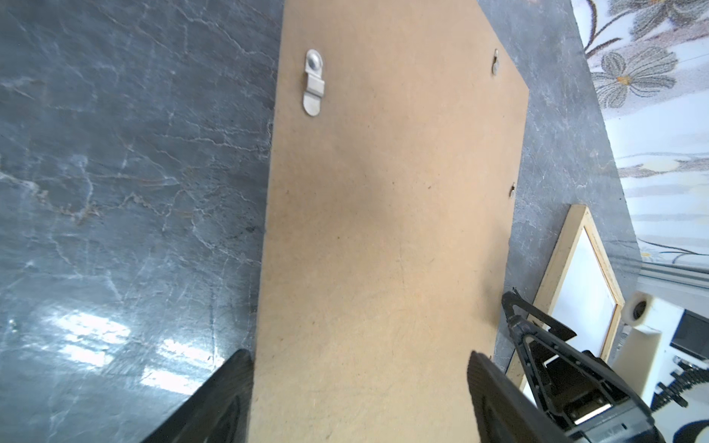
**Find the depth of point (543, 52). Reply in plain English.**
In this image, the depth of point (543, 52) is roughly 30.0 cm.

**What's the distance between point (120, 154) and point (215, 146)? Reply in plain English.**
The actual distance between point (120, 154) and point (215, 146) is close to 4.1 cm.

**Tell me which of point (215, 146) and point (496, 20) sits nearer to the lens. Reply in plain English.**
The nearer to the camera, of point (215, 146) and point (496, 20), is point (215, 146).

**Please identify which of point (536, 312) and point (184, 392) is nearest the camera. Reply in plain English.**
Depth-wise, of point (536, 312) and point (184, 392), the nearer is point (184, 392).

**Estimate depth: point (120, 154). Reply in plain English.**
In this image, the depth of point (120, 154) is roughly 12.6 cm.

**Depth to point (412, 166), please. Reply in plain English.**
From the lens, point (412, 166) is about 20.1 cm away.

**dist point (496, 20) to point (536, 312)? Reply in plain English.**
The estimated distance from point (536, 312) to point (496, 20) is 29.8 cm.

